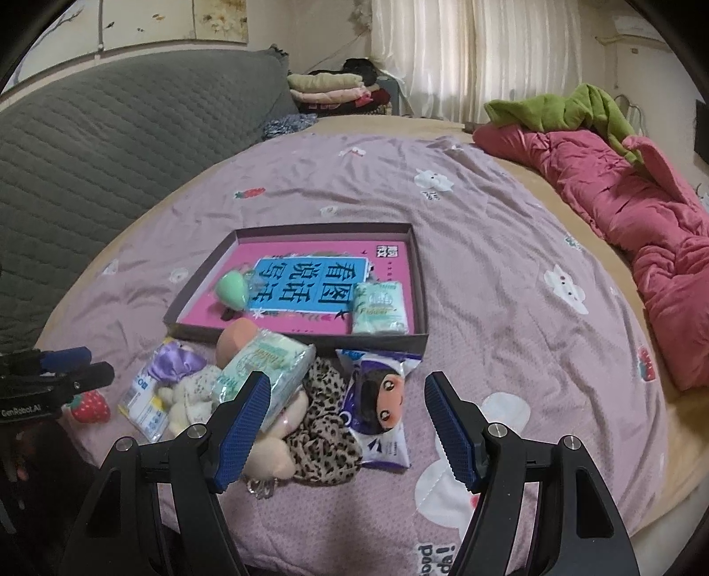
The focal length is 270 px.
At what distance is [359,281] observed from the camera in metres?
0.346

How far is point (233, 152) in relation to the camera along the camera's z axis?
98.3 centimetres

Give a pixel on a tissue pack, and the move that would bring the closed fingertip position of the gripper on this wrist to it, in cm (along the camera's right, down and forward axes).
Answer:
(380, 307), offset (2.9, -3.3, 13.6)

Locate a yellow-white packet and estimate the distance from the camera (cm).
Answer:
[142, 407], 21.5 cm

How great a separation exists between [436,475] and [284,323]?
21.8 cm

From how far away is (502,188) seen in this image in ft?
1.700

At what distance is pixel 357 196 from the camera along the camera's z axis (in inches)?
20.03

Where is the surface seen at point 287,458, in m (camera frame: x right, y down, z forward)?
(-0.046, 0.113, 0.174)

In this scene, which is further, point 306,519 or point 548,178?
point 548,178

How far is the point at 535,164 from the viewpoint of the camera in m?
0.689

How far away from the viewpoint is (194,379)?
19.9 centimetres

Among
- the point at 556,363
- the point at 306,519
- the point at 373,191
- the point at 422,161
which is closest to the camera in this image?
the point at 306,519

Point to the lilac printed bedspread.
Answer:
(509, 247)

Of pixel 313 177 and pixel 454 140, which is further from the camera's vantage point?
pixel 454 140

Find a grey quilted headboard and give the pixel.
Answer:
[89,155]

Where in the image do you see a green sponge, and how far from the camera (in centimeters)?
(233, 290), 30.1 centimeters

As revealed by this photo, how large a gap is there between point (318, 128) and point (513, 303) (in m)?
1.317

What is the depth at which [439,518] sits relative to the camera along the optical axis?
0.152m

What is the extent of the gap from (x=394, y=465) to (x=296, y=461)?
2.95 inches

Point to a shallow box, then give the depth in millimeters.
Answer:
(419, 283), 309 millimeters

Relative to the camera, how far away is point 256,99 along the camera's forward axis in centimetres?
106.7

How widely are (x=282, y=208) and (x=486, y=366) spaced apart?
0.462m

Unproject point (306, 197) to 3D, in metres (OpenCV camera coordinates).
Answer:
(-0.089, -0.221, 0.534)
